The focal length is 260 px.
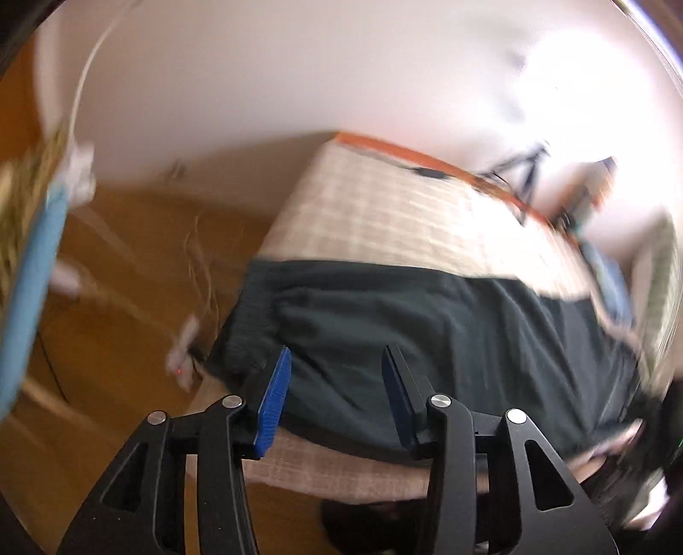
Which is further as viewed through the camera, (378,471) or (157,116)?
(157,116)

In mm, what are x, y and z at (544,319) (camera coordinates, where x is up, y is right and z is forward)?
(-60, 315, 307)

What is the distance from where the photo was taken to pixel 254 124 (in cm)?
54.4

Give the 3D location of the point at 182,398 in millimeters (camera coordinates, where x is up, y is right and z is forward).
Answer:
(-250, -329, 447)

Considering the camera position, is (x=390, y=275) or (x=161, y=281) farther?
(x=161, y=281)

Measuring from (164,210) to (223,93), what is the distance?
1.483 ft

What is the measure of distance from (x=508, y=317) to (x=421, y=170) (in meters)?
0.328

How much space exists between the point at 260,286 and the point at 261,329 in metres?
0.043

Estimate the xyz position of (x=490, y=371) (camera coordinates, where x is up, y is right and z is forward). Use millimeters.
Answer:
(-102, 171, 246)

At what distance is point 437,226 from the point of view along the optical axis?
377 mm

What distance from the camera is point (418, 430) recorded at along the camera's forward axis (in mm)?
67

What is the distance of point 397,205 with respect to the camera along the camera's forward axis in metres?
0.384

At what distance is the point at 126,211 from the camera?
69.0 cm

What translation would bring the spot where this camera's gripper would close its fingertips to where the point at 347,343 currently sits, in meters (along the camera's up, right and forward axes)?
(-0.021, 0.009, 0.098)

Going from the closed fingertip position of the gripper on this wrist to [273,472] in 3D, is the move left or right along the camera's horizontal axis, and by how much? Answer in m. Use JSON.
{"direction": "left", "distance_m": 0.051}

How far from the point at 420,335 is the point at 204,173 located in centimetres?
75.4

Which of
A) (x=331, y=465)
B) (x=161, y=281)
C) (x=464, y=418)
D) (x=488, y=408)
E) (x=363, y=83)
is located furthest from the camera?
(x=161, y=281)

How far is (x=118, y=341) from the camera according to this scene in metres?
0.465

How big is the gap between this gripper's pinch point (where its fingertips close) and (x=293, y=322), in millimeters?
101

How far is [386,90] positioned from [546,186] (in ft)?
1.557

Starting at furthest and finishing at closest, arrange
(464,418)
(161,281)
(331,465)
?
1. (161,281)
2. (331,465)
3. (464,418)

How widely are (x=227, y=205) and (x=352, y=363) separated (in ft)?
2.370

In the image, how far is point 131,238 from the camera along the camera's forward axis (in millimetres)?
637

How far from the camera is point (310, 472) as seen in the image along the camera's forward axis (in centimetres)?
17.0

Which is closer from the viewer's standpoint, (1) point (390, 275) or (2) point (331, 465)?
(2) point (331, 465)

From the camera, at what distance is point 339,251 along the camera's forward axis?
0.305 m

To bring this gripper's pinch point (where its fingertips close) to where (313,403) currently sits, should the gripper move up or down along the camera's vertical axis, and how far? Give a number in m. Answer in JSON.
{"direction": "down", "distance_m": 0.062}
